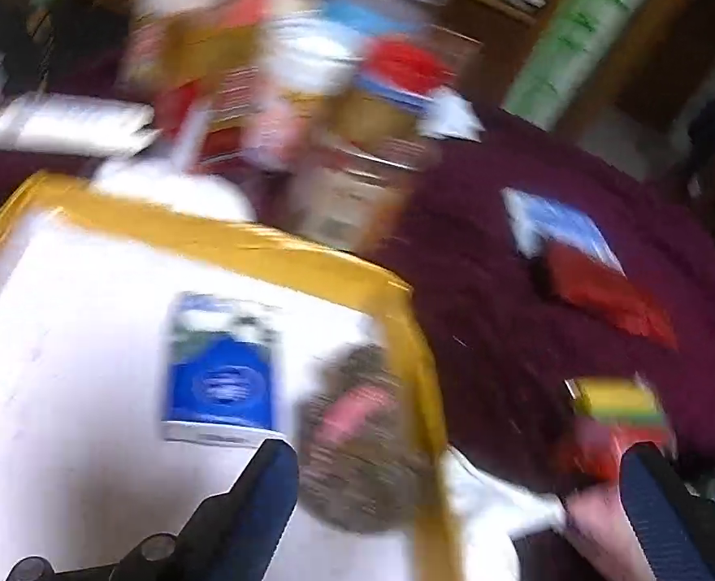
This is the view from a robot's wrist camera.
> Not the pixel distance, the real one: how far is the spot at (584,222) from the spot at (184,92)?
16.1 inches
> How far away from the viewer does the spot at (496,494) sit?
9.2 inches
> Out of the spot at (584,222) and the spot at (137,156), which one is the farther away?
The spot at (584,222)
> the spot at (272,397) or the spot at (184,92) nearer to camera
The spot at (272,397)
